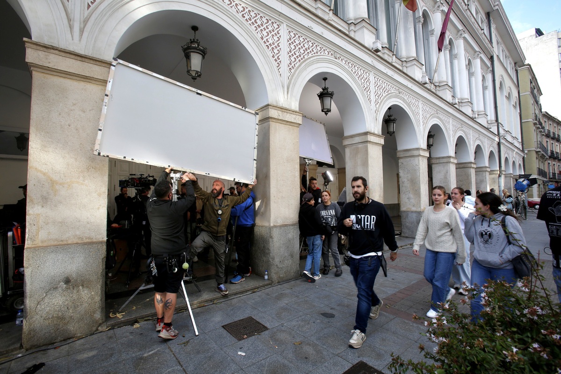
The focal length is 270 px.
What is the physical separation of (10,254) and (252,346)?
10.9ft

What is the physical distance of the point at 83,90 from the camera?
323cm

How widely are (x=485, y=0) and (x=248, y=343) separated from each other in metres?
24.3

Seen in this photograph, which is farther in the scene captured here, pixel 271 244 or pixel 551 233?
pixel 271 244

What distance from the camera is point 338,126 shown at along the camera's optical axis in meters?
11.9

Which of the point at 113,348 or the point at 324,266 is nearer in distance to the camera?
the point at 113,348

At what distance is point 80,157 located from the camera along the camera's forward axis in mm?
3170

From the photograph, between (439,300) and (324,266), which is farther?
(324,266)

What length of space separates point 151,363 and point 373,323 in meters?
2.59

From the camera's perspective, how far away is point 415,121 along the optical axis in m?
9.40

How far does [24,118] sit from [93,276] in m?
5.84

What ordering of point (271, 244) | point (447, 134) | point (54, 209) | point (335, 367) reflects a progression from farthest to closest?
point (447, 134) → point (271, 244) → point (54, 209) → point (335, 367)

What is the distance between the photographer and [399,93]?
8797 mm

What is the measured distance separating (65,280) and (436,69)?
13687 mm

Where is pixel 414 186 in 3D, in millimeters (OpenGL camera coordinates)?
(4783, 25, -9500)

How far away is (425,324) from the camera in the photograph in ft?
5.26

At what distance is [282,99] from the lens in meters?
5.31

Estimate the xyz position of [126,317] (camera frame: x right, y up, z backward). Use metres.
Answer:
(-1.97, -1.67, -3.42)

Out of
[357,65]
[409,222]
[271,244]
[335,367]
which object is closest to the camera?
[335,367]

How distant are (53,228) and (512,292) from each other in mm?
4178

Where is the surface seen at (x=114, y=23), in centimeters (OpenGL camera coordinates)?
(-221, 218, -354)

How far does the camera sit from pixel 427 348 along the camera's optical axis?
2803 mm

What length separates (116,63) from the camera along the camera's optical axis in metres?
3.06
